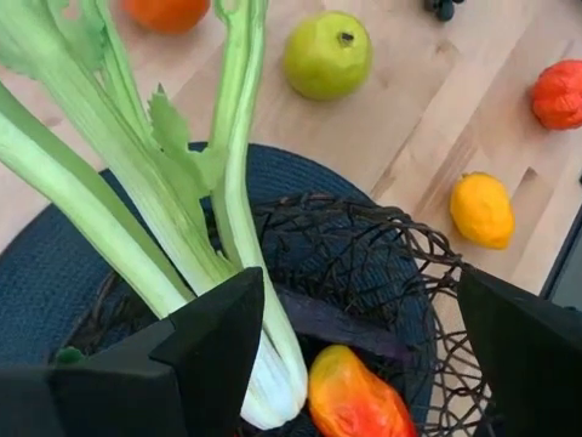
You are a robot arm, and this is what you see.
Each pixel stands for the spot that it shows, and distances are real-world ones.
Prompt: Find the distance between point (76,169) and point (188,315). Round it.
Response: Roughly 5 inches

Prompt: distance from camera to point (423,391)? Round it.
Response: Roughly 14 inches

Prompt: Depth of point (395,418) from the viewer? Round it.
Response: Roughly 11 inches

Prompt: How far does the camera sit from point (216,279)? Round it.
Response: Roughly 8 inches

